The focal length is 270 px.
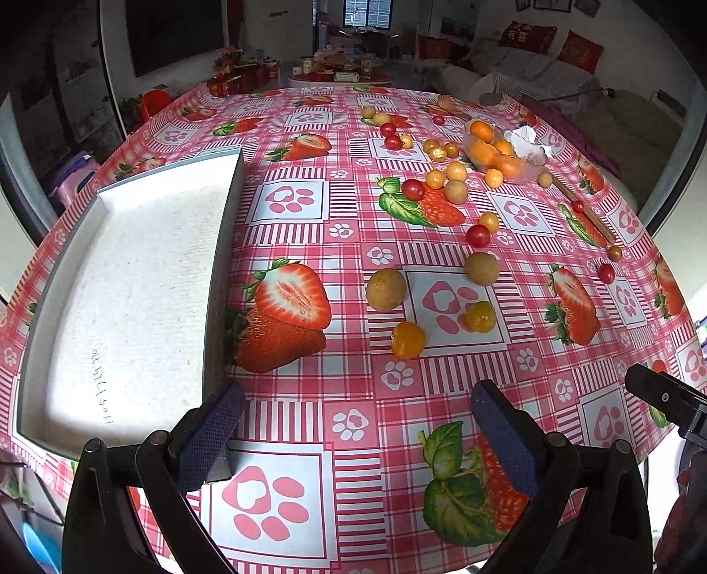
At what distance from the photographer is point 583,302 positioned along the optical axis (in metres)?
0.196

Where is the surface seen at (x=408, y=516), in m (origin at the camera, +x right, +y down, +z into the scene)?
(0.027, 0.114, 0.110)

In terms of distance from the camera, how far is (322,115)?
1.237ft

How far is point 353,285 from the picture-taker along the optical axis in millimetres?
191

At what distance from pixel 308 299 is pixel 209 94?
67.2cm

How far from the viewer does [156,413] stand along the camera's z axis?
0.412ft

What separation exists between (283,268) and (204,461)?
150mm

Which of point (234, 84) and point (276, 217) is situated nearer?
point (276, 217)

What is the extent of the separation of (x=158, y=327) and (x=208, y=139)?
349 millimetres

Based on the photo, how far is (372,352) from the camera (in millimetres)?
165

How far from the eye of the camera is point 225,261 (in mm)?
173

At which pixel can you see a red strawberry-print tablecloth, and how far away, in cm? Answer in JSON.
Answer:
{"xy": [345, 398], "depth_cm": 14.8}

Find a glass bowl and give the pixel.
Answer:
(526, 170)

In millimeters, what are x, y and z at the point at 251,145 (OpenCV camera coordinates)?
(-146, -217, 314)

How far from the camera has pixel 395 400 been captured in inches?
5.85

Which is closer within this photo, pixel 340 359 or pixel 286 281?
pixel 340 359

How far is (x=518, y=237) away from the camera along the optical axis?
23.6 centimetres

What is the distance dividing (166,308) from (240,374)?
0.264ft

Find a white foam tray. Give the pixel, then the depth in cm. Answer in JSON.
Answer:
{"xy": [128, 283], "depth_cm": 17.4}

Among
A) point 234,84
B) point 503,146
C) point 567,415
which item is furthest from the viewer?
point 234,84
